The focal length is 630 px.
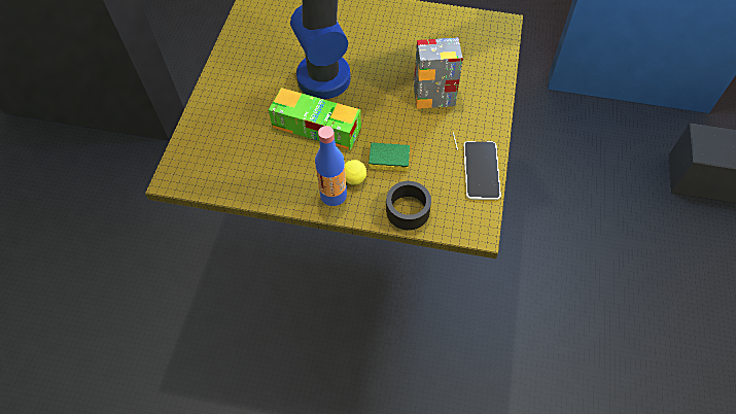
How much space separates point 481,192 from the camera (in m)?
1.414

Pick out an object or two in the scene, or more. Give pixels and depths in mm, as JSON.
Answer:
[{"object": "bottle", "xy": [330, 169], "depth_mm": 1290}, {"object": "box", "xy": [436, 72], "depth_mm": 1443}, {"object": "phone", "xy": [482, 170], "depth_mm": 1444}]

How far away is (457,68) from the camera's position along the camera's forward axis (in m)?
1.436

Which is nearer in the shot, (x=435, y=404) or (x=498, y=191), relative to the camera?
(x=498, y=191)

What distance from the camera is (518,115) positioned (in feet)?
8.744

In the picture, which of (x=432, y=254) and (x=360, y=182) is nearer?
(x=360, y=182)

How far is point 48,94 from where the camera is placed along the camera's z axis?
251.4 centimetres

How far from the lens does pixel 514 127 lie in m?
2.634

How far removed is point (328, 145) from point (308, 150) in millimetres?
256

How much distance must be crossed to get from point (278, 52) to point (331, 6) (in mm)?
330

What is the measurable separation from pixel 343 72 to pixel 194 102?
376 mm

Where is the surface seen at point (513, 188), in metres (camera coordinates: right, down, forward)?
(0.577, -0.072, 2.477)

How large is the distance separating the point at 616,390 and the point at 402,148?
3.982 feet

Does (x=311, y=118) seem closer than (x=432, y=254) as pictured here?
Yes

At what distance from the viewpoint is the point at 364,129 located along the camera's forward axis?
59.88 inches

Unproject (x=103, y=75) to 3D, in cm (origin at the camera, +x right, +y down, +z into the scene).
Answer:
(-96.5, -48.1, 233.5)

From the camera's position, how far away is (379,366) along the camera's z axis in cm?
212.9

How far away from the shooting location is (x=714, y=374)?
6.846 feet
